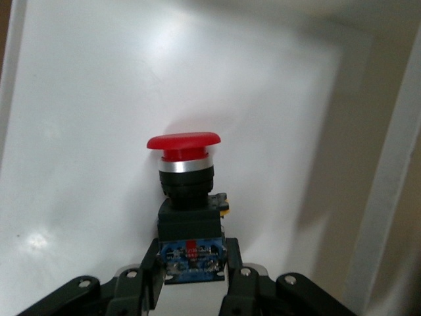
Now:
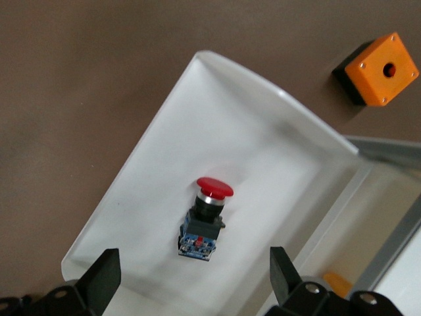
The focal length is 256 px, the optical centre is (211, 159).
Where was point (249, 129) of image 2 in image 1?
[192, 31]
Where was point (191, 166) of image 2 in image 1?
[118, 132]
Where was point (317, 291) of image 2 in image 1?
on the gripper
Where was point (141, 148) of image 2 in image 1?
[16, 131]
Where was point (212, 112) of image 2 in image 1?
[114, 24]
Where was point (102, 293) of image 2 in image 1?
on the gripper
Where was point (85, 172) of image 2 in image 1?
hidden
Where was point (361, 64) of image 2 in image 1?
out of view
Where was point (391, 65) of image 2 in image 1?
out of view
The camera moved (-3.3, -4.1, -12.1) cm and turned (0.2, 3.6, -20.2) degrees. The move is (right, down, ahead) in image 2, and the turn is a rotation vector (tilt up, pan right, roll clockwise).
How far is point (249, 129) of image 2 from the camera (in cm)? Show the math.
Match in image 1: (192, 31)
Lens distortion: small
Without the rotation = (192, 31) rotated by (-0.2, -3.6, 20.2) degrees = (221, 30)
Disparity in y = 30 - 129 = -99 px
Pixels from centre = 30 - 159 = -129 px
Depth = (focal length * move down - pixels from centre * move ahead) / disparity = (256 * (-4.1) - (-129) * (-12.1)) / (-99) = (-1049.6 - 1560.9) / (-99) = -2610.5 / (-99) = 26.4 cm
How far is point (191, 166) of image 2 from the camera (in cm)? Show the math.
Match in image 1: (118, 132)
Lens distortion: small
Without the rotation = (118, 132) rotated by (-0.2, -3.6, 20.2) degrees = (115, 98)
Disparity in x = 115 - 191 = -76 px
Pixels from centre = 115 - 211 = -96 px
Depth = (focal length * move right - pixels from centre * move ahead) / disparity = (256 * (-3.3) - (-96) * (-12.1)) / (-76) = (-844.8 - 1161.6) / (-76) = -2006.4 / (-76) = 26.4 cm
